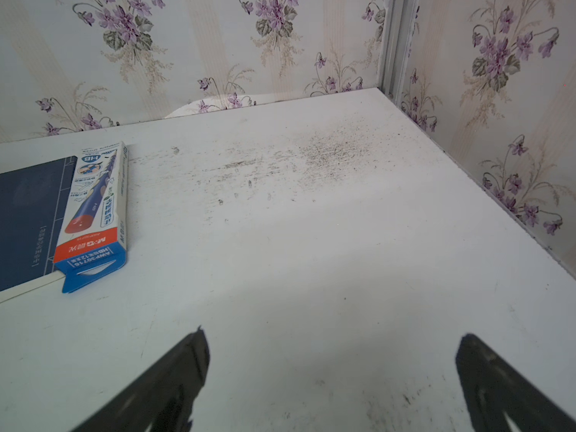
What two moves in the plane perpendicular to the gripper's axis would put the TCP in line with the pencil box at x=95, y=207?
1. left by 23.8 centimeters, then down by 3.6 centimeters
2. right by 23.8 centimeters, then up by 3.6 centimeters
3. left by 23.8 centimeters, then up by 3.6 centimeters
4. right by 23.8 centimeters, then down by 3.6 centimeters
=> 1
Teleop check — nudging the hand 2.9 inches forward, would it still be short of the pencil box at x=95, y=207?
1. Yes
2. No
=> 1
